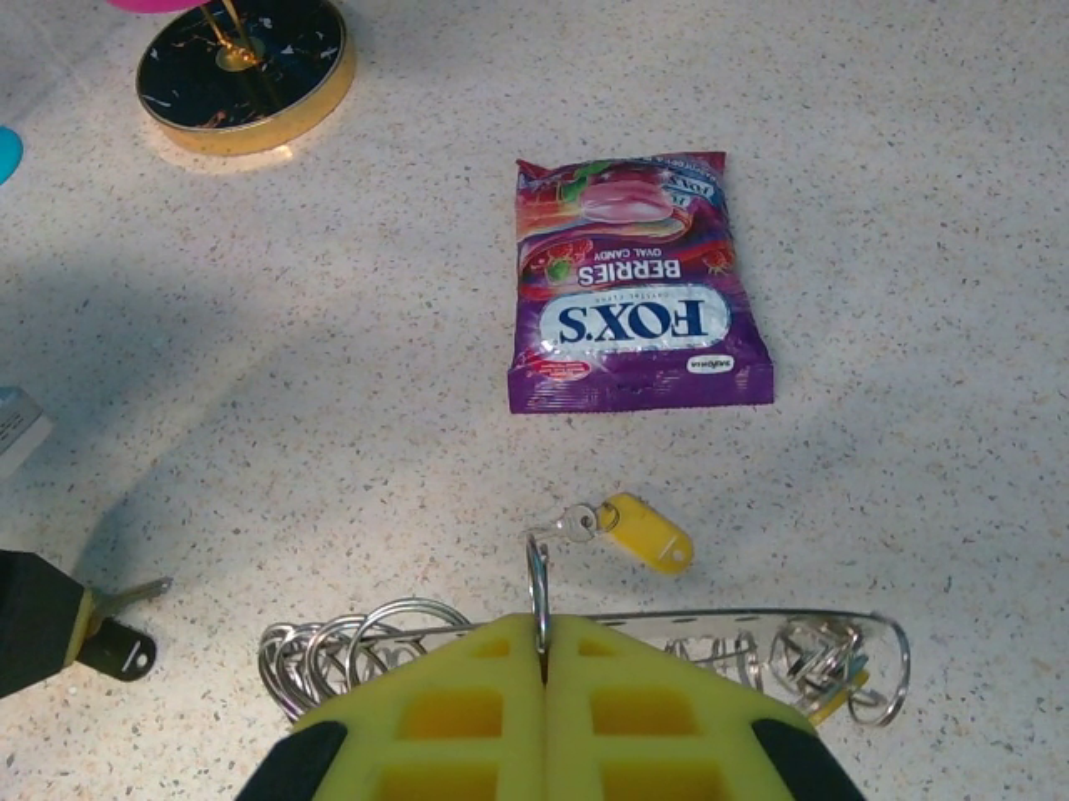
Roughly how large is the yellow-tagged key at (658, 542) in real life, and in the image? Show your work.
True span: about 4.9 cm
Edge pixels: (604, 503), (689, 565)
Apparent span = sqrt((689 - 604)^2 + (565 - 503)^2) = 105 px
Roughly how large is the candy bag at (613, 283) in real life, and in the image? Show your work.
True span: about 11.6 cm
Edge pixels: (518, 289), (736, 277)
Apparent span = sqrt((736 - 518)^2 + (289 - 277)^2) = 218 px
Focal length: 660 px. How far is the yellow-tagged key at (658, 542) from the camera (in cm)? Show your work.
Distance = focal length * true span / apparent span = 660 * 4.9 / 105 = 30.8 cm
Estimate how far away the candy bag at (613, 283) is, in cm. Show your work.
Distance = focal length * true span / apparent span = 660 * 11.6 / 218 = 35.1 cm
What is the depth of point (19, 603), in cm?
26.0
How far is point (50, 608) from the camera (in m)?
0.28
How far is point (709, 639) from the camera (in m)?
0.29
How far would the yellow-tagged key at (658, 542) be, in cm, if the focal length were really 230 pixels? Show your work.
Distance = focal length * true span / apparent span = 230 * 4.9 / 105 = 10.7 cm
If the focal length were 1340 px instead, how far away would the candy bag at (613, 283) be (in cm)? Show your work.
Distance = focal length * true span / apparent span = 1340 * 11.6 / 218 = 71.3 cm
